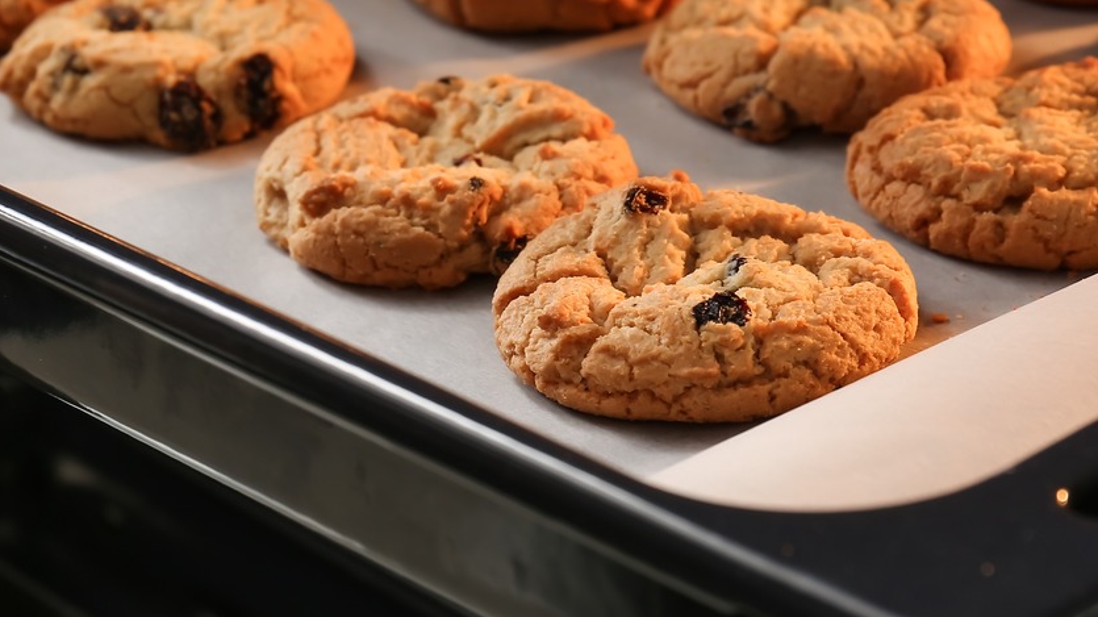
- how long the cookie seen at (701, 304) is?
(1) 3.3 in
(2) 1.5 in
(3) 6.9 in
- (1) 3.3 in
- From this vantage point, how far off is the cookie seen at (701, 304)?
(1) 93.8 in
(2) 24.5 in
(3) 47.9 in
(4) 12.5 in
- (2) 24.5 in
